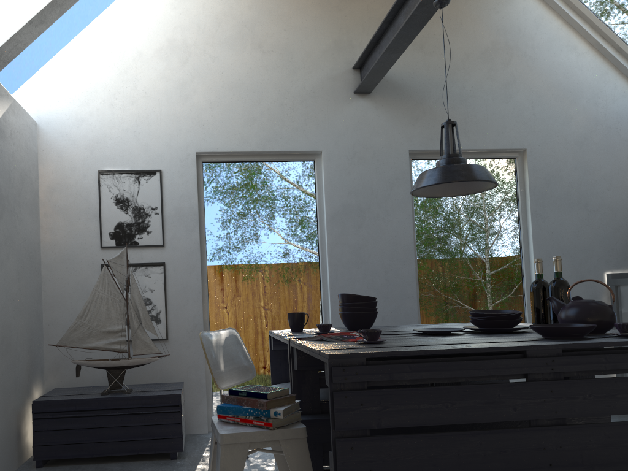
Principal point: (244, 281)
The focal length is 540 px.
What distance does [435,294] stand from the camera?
429 cm

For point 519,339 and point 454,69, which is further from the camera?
point 454,69

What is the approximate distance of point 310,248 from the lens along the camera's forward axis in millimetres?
4233

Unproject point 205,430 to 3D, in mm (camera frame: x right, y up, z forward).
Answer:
(-326, -1119, 4014)

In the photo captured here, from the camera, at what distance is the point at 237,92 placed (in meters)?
4.14

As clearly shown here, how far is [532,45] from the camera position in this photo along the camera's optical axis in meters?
4.36

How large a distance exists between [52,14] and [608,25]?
4.21 meters

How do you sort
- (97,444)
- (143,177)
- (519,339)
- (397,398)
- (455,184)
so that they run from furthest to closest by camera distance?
(143,177)
(97,444)
(455,184)
(519,339)
(397,398)

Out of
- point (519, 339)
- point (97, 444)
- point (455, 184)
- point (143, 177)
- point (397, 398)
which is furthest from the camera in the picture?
point (143, 177)

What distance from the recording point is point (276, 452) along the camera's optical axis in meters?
2.08

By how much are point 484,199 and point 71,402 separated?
138 inches

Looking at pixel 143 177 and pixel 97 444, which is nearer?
pixel 97 444

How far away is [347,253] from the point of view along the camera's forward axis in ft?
13.7

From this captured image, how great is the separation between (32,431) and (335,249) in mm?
2484

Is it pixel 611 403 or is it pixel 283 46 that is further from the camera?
pixel 283 46

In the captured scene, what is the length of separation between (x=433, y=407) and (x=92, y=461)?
2384mm

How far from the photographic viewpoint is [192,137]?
13.4 feet

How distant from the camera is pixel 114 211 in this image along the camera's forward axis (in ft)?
13.2

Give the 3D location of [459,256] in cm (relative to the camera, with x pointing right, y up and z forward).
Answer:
(170, 20, 432)

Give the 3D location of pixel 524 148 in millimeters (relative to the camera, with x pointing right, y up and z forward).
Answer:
(2244, 1073, 4324)

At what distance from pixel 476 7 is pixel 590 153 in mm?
1494

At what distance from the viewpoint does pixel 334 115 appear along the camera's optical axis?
4199mm

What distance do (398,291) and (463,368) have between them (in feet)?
8.00
